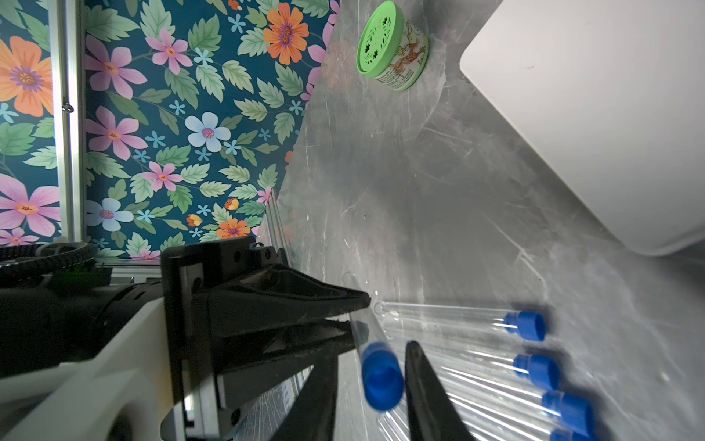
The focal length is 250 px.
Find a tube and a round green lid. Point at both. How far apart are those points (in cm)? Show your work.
Tube: pixel (383, 377), depth ≈ 8.4 cm
Round green lid: pixel (380, 40), depth ≈ 25.3 cm
Offset in the image plane ≈ 21.8 cm
Depth offset = 25.3 - 8.4 = 16.9 cm
Straight-line distance = √(offset in the image plane² + depth offset²) = √(21.8² + 16.9²) = 27.6 cm
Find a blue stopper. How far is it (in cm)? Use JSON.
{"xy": [544, 374], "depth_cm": 13.8}
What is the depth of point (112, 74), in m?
0.48
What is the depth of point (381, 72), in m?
0.26
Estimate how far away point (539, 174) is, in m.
0.17
